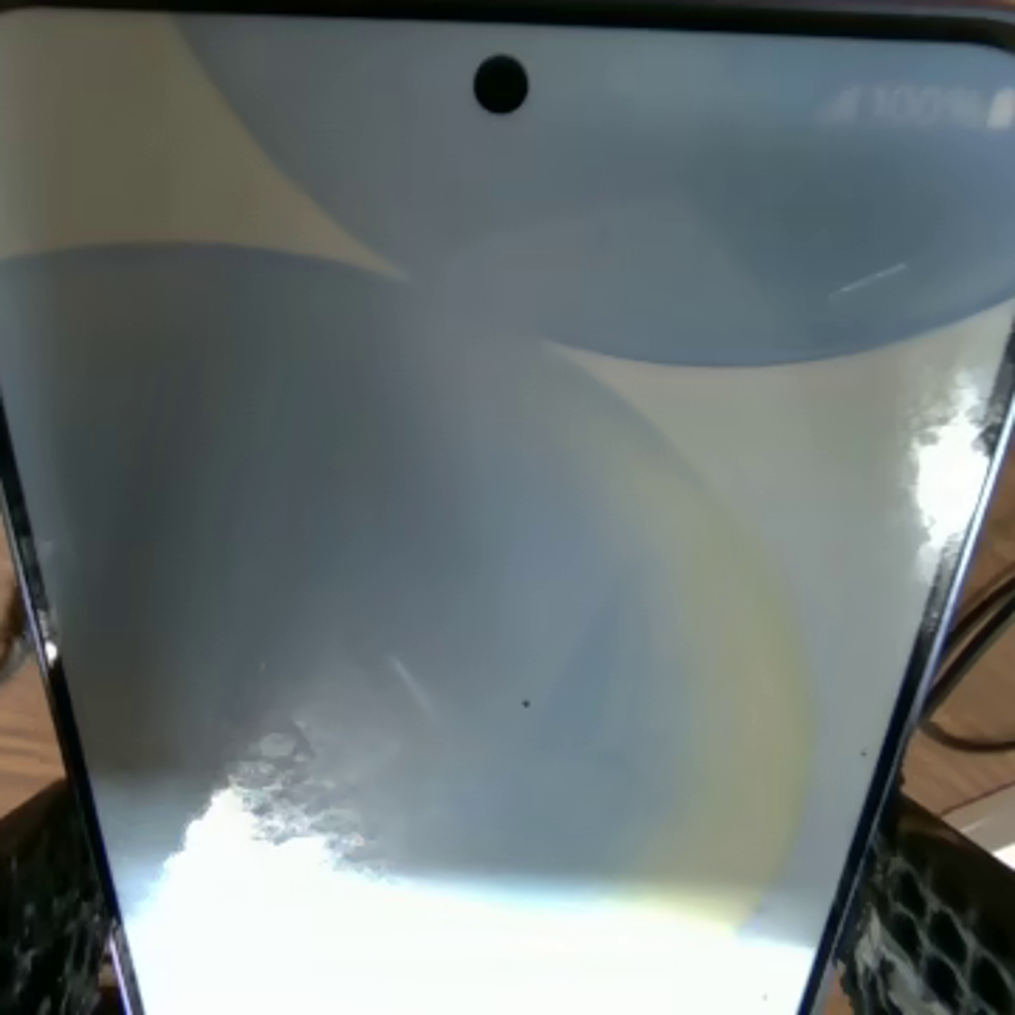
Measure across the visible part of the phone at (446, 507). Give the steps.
True size ≈ 7.4 cm
Edges: (7, 507), (985, 507)
Size in the image = 985 - 7 = 978 px
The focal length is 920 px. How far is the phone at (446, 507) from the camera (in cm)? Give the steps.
Distance = focal length · true size / size in the image = 920 · 7.4 / 978 = 7.0 cm
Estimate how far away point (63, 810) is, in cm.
8.4
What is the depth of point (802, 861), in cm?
8.5
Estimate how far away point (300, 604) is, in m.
0.074
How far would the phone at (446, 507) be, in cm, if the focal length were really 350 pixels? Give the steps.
Distance = focal length · true size / size in the image = 350 · 7.4 / 978 = 2.6 cm
